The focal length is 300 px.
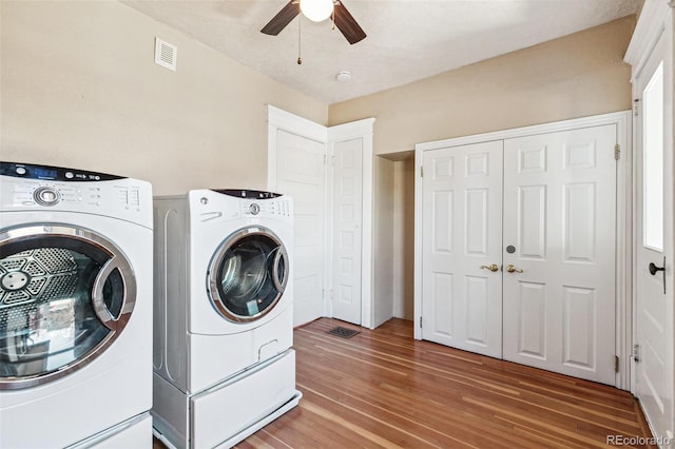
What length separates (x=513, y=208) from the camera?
8.21ft

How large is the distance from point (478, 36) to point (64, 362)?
3086mm

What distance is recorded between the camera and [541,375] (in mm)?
2314

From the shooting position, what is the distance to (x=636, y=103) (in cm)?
202

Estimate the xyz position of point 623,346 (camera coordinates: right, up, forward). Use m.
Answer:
(1.98, -0.84, 2.11)

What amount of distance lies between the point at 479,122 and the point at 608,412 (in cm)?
226

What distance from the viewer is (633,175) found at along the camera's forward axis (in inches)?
80.4

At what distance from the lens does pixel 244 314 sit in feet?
5.54

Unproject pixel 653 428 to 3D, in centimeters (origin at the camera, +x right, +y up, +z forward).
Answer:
(171, -110, 165)

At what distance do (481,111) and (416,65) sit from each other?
71cm

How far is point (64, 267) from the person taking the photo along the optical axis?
1.17 meters

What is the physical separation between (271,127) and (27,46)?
1.71m

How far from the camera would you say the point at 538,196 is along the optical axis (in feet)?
7.86

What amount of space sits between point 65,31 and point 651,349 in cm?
383

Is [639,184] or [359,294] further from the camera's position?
[359,294]

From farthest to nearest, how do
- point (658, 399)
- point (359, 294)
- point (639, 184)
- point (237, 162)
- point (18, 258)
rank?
point (359, 294), point (237, 162), point (639, 184), point (658, 399), point (18, 258)

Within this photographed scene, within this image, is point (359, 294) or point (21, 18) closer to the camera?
point (21, 18)

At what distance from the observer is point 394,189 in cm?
371

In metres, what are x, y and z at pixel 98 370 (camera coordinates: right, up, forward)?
(-0.94, -0.58, 1.20)

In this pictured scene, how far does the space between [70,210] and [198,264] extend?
1.76 feet

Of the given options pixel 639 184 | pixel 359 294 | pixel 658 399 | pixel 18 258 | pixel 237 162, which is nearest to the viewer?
pixel 18 258

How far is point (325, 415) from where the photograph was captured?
1856 mm

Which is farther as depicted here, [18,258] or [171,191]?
[171,191]
